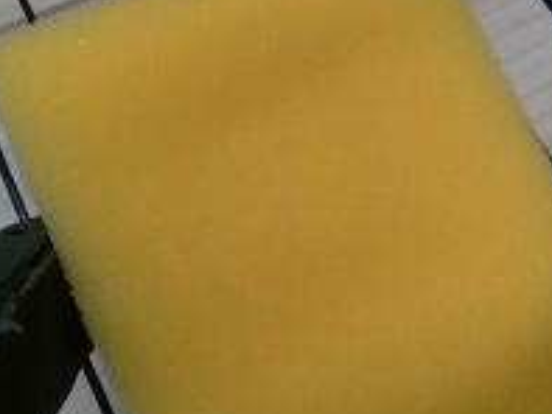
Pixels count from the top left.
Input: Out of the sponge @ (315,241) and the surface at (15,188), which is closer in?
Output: Should be the sponge @ (315,241).
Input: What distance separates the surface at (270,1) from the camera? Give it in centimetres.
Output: I'd say 8.1 centimetres.
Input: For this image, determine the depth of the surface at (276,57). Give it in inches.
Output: 3.2 inches from the camera.
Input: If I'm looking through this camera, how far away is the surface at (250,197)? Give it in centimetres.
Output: I'd estimate 7.8 centimetres.
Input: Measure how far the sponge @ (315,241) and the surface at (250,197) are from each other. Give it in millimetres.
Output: roughly 10 millimetres
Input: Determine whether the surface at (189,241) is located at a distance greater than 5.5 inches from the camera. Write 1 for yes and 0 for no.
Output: 0
